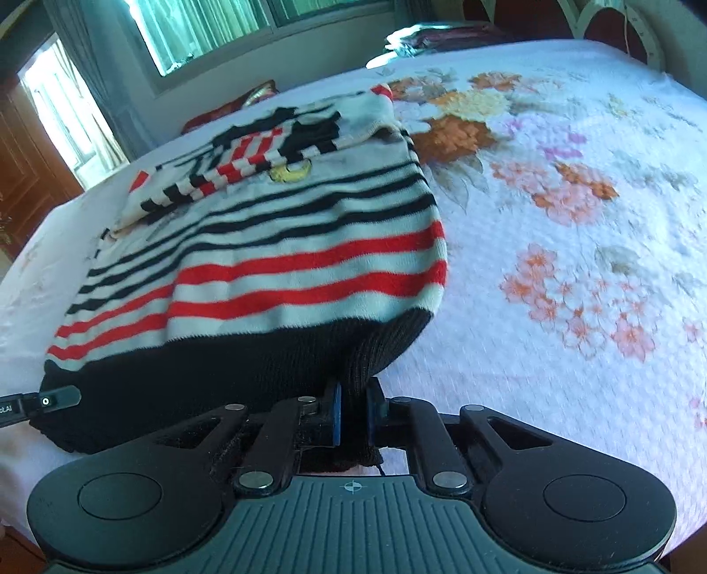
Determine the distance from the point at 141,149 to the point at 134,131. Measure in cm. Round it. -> 14cm.
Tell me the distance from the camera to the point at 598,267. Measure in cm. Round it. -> 18cm.
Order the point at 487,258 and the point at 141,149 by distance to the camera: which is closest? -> The point at 487,258.
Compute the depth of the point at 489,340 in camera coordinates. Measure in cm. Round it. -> 17cm.
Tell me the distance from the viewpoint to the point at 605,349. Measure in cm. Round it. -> 15cm.
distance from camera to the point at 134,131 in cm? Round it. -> 150cm.
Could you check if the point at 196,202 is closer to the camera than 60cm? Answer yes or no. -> Yes.
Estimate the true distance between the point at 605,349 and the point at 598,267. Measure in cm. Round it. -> 6cm.
